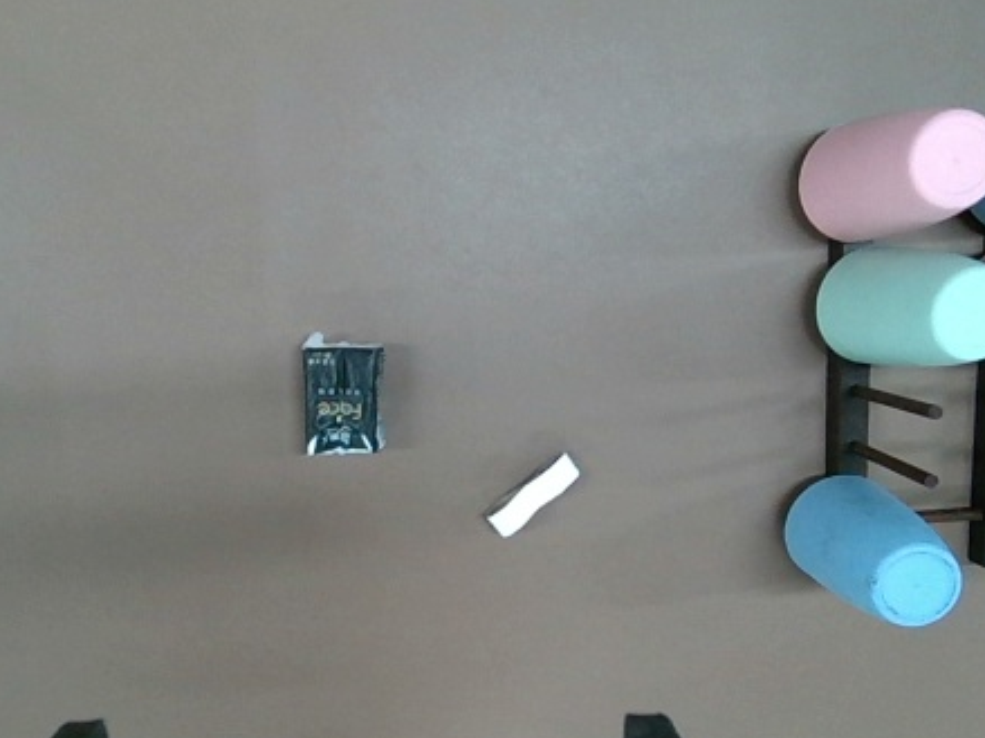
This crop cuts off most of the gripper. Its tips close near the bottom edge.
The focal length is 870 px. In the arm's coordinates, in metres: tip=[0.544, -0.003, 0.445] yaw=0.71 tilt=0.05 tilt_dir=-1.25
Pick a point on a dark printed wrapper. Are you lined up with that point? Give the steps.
Dark printed wrapper: pixel (339, 369)
Going straight down, the gripper lands at: (418, 396)
Gap right in the picture ≈ -0.051 m
Gap up in the picture ≈ 0.023 m
Picture right, in the arm's axes = (cos(yaw), sin(yaw)) = (cos(0.71), sin(0.71)) = (0.758, 0.652)
Picture up, in the arm's axes = (-sin(yaw), cos(yaw)) = (-0.652, 0.758)
Move = gap right · picture right + gap up · picture up = -0.051 · (0.758, 0.652) + 0.023 · (-0.652, 0.758) = (-0.054, -0.016) m
Goal = tip + move = (0.544, -0.003) + (-0.054, -0.016) = (0.490, -0.019) m
Length of the move = √((-0.054)² + (-0.016)²) = 0.056 m
Lined up (within 0.02 m)? 0.056 ≥ 0.02, so no
